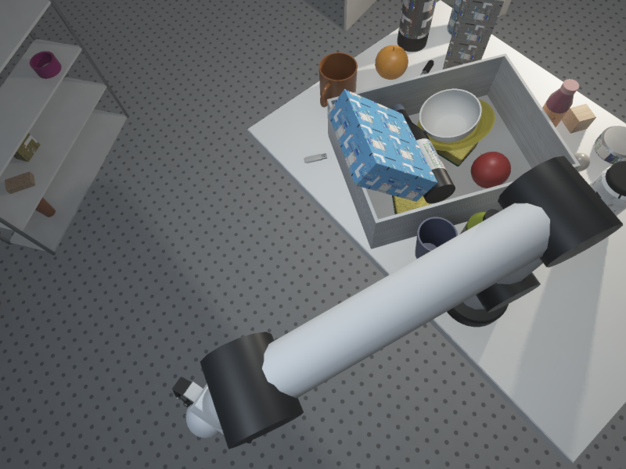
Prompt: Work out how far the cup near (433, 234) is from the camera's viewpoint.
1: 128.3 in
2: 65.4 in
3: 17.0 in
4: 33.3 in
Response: 4

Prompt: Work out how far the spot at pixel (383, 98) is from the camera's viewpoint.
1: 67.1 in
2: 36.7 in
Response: 2

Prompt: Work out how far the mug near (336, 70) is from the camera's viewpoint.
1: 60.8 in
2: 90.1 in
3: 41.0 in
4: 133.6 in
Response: 3

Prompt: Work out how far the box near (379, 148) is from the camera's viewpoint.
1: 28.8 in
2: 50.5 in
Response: 1

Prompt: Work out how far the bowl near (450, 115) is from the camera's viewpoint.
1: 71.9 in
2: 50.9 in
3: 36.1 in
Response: 3

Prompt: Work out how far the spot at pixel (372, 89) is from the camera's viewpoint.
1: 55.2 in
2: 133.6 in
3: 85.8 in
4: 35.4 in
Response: 4

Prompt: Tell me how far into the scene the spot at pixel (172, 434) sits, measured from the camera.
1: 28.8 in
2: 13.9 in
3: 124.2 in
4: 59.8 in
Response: 4

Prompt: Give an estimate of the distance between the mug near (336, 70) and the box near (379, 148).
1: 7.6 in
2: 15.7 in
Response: 2

